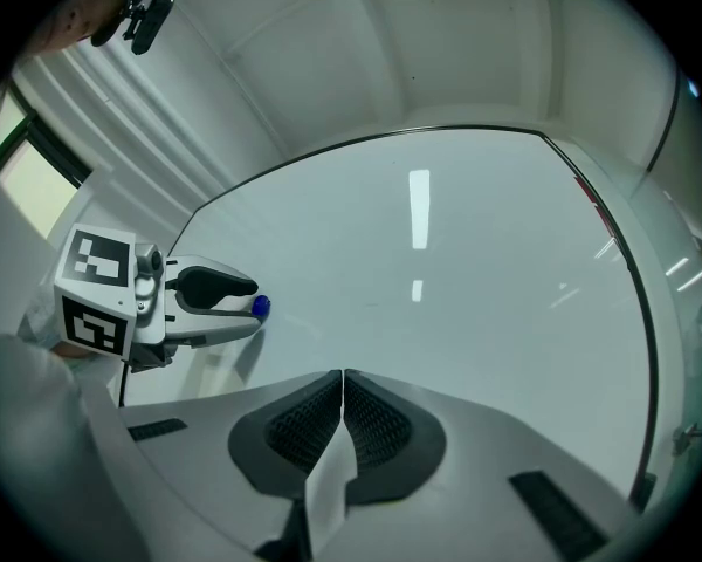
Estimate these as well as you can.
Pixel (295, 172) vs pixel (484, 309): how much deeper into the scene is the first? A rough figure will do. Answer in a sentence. Depth-wise, pixel (295, 172) exceeds pixel (484, 309) by 245 millimetres.
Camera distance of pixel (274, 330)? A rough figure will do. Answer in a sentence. Relative to the camera, pixel (274, 330) sits at a depth of 192 millimetres.
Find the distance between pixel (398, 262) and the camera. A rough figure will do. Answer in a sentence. The distance between the lens and pixel (398, 262) is 181 millimetres.
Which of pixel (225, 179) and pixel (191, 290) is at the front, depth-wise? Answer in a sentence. In the depth comparison of pixel (225, 179) and pixel (191, 290), the closer one is pixel (191, 290).
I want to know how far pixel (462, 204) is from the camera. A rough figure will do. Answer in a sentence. Measured from the camera, pixel (462, 204) is 188 millimetres away.
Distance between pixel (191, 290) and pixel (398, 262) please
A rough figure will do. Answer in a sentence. The 3D distance between pixel (191, 290) and pixel (398, 262) comes to 234 millimetres.
